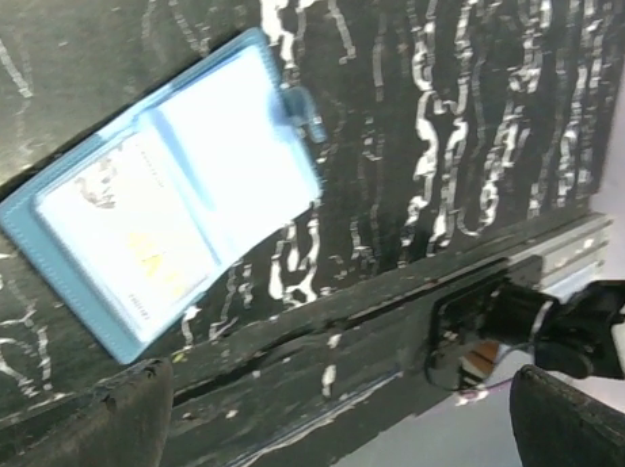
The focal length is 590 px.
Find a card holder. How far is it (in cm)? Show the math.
Position in the image: (132, 222)
Endpoints: (55, 292), (295, 88)
Size in the image = sqrt((295 - 55)^2 + (292 - 88)^2) = 315 px
True size ≈ 16.0 cm
Distance from the camera = focal length * true size / size in the image = 590 * 16.0 / 315 = 30.0 cm
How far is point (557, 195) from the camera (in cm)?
64.8
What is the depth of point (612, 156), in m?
0.740
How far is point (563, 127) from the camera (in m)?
0.607
